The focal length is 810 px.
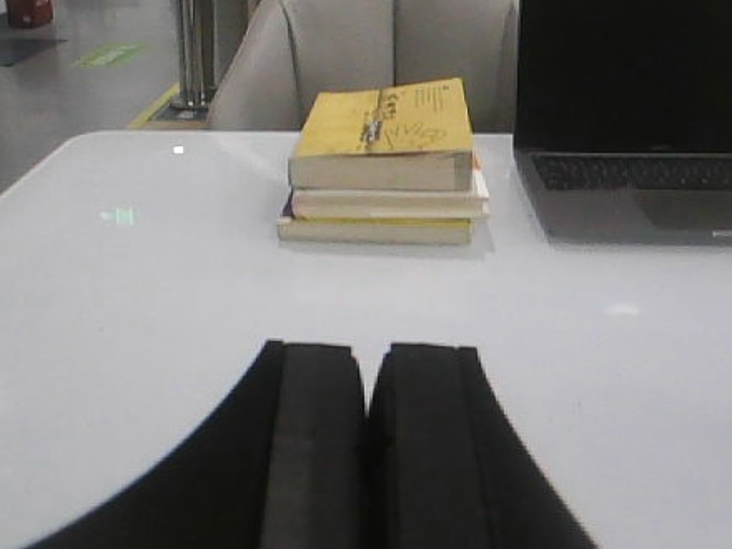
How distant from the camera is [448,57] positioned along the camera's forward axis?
104.7 cm

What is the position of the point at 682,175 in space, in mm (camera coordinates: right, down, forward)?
(296, -93, 758)

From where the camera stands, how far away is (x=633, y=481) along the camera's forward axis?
0.395 meters

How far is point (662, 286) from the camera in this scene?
22.68 inches

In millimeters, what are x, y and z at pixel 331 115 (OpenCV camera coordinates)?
(-32, -148, 753)

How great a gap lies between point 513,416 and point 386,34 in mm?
735

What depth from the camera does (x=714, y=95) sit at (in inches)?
31.68

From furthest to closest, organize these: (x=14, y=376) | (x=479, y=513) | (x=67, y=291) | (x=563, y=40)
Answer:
(x=563, y=40)
(x=67, y=291)
(x=14, y=376)
(x=479, y=513)

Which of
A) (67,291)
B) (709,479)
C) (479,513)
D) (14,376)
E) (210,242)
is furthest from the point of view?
(210,242)

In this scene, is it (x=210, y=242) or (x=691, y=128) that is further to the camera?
(x=691, y=128)

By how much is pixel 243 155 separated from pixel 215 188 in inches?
3.75

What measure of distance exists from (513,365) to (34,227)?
1.395 feet

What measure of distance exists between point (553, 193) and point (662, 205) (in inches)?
3.60

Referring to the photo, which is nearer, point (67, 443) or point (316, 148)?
point (67, 443)

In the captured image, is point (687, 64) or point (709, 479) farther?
point (687, 64)

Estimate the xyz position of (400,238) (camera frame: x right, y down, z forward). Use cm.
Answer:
(2.7, -2.8, 64.3)

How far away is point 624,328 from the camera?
1.722 feet

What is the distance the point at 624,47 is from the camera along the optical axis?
31.22 inches

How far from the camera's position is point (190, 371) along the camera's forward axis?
1.592 feet

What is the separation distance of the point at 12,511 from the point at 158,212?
14.52 inches

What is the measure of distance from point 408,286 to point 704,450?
0.230 m

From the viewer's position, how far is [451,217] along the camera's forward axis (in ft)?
2.101

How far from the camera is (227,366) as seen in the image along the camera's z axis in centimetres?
48.9
